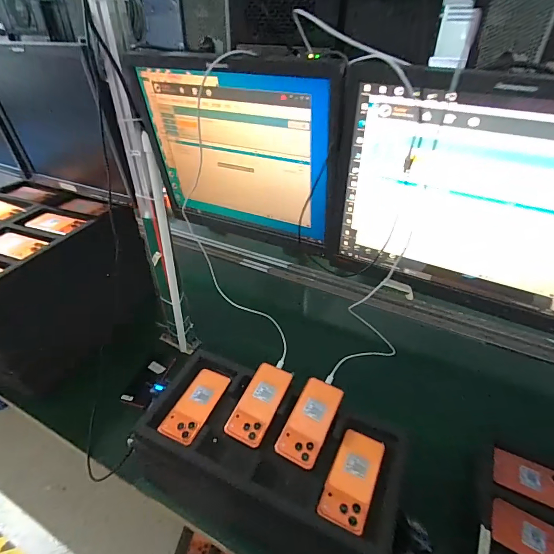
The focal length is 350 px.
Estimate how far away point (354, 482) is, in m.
0.609
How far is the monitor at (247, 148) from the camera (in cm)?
60.2
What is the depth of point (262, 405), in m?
0.709
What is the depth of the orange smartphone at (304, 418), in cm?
68.0
